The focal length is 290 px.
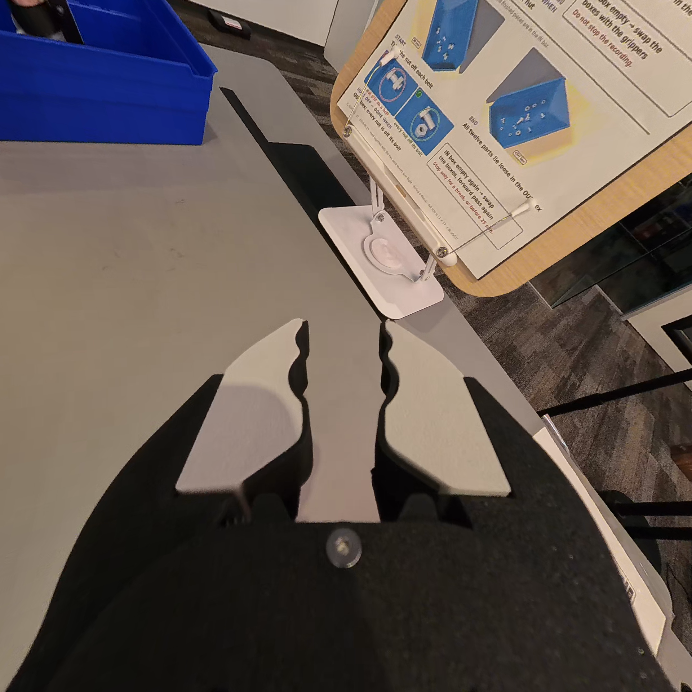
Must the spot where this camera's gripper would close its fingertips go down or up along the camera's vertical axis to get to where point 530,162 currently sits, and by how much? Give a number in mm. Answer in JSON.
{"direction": "up", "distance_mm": 166}

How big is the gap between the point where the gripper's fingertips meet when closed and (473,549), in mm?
106

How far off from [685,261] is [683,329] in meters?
4.61

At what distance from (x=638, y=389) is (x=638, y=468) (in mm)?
1668

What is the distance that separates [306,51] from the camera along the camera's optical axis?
2.69 metres

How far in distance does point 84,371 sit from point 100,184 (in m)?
0.23

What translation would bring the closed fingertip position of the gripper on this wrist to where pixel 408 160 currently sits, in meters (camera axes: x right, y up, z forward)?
(0.073, 0.203, 0.190)

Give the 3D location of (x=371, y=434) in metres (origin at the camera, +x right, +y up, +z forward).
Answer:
(0.030, -0.103, 0.339)

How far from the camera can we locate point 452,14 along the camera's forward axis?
0.29 meters

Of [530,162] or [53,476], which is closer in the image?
[53,476]

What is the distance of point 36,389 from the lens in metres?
0.23

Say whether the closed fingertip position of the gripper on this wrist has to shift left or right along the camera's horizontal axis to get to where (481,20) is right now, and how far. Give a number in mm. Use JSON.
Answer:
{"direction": "right", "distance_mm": 131}

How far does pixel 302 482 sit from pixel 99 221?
1.276ft

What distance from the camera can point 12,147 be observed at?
0.31 meters

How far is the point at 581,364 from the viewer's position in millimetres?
2155

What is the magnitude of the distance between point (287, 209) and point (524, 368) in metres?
1.86

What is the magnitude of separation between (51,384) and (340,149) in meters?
2.37

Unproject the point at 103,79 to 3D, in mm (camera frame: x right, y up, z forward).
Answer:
(-256, 282, 307)

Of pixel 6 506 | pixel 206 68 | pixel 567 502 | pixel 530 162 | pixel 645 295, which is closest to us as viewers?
pixel 567 502

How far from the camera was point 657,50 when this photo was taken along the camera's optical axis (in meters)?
0.23

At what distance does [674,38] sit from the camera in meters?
0.22

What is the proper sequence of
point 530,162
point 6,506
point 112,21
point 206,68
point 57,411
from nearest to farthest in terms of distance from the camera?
point 6,506 < point 57,411 < point 530,162 < point 206,68 < point 112,21

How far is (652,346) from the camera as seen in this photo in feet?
9.64

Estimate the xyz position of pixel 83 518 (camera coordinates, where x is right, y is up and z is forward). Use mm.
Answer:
(-189, -124, 209)

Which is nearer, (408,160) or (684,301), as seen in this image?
(408,160)

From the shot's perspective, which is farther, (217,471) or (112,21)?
(112,21)

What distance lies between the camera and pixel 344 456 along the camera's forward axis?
0.31 metres
